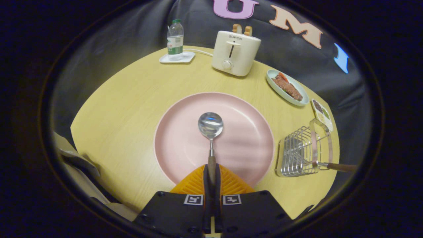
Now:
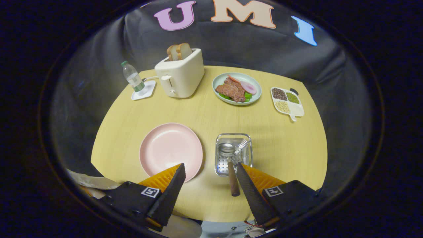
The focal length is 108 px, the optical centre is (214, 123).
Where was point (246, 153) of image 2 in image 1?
[303, 154]
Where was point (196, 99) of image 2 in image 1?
[248, 82]
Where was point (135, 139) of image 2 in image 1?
[149, 106]
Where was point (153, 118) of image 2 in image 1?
[188, 86]
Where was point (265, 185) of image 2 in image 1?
on the gripper
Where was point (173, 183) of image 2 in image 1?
on the gripper
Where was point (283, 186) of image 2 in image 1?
on the gripper
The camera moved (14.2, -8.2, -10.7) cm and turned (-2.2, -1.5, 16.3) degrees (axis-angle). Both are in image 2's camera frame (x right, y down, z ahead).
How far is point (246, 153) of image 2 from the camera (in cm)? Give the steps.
In image 1: (303, 154)
Lens distortion: too large to triangulate
Depth by eye ≈ 28.5 cm
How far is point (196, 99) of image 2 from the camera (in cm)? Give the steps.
In image 1: (248, 82)
Lens distortion: too large to triangulate
Depth by eye ≈ 41.6 cm
